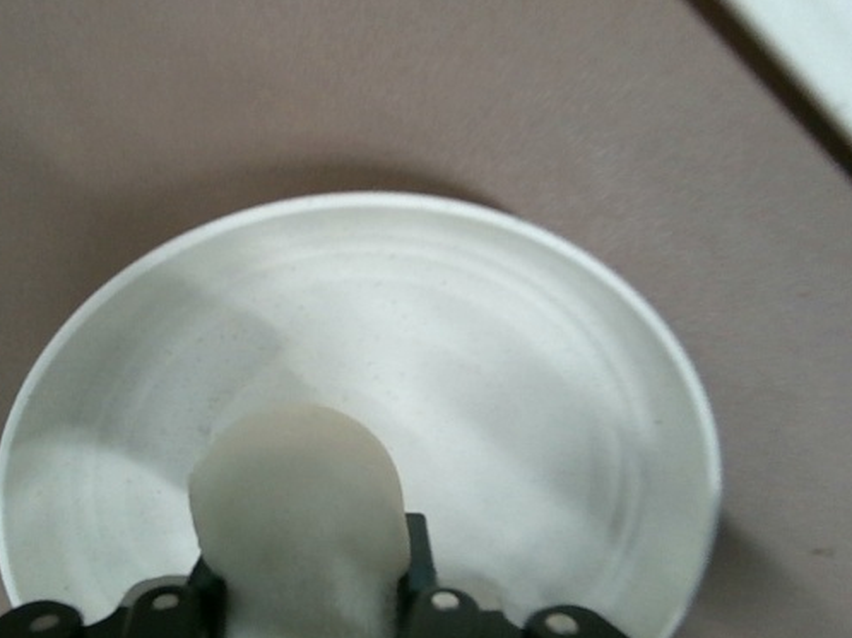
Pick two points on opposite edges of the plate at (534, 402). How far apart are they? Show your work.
Actual size: about 17.9 cm
Opposite edges: (19, 394), (714, 432)
Size in pixels = sqrt((714 - 19)^2 + (432 - 394)^2) = 696 px
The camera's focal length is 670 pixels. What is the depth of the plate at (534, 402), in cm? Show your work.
Depth = focal length * actual size / size in pixels = 670 * 17.9 / 696 = 17.2 cm
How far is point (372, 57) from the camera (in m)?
0.158
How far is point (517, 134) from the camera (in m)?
0.167
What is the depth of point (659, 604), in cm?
19.7
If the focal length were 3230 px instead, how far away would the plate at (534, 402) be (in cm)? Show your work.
Depth = focal length * actual size / size in pixels = 3230 * 17.9 / 696 = 83.1 cm
